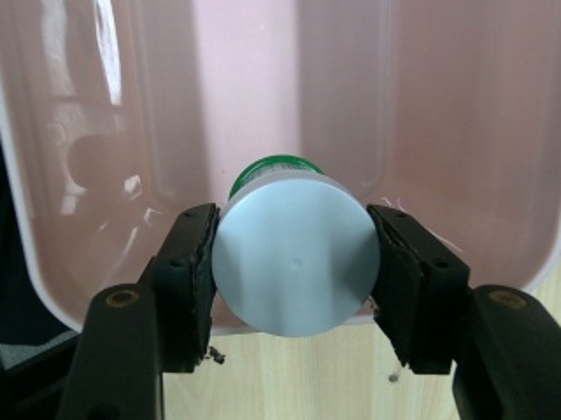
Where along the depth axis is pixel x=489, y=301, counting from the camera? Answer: 6.7 centimetres
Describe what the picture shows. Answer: A black two-fingered gripper holds a container with a round, pale lid and a green part over the edge of a pinkish plastic tub on a light wooden surface.
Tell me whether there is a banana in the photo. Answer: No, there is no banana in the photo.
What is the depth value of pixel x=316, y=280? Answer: 7.6 centimetres
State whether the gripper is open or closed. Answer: Closed around an object
